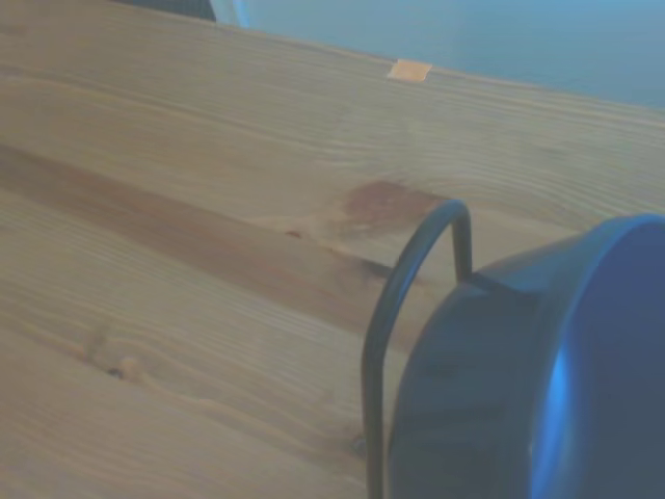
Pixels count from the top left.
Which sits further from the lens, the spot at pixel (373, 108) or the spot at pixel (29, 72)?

the spot at pixel (29, 72)

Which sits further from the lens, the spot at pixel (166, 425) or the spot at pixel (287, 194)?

the spot at pixel (287, 194)

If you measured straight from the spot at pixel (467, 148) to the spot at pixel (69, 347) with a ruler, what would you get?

213 mm

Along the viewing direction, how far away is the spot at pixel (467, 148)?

324 mm

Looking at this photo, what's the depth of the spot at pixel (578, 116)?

326 mm

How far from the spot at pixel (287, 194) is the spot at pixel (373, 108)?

72 mm

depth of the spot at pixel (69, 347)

290 mm

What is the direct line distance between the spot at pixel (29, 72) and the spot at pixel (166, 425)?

266 mm

